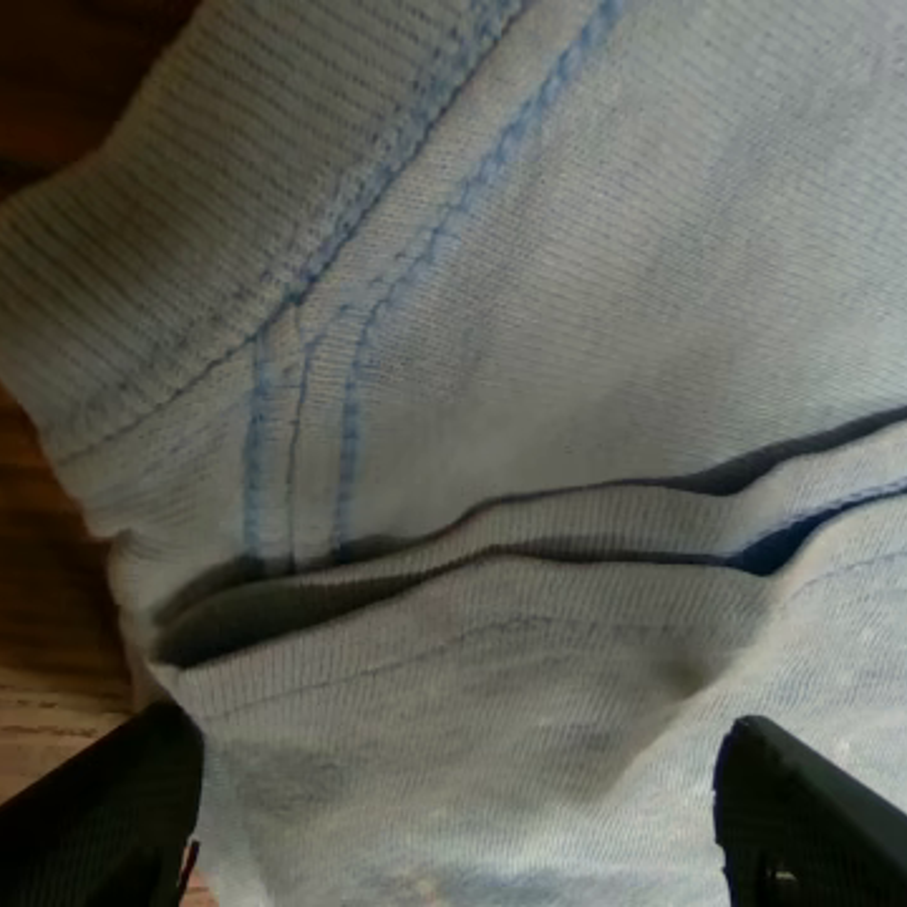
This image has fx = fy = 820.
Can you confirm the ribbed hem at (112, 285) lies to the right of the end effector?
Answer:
No
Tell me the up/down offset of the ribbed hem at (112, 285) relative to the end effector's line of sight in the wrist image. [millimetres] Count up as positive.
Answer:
56
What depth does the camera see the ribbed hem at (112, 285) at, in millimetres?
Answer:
65
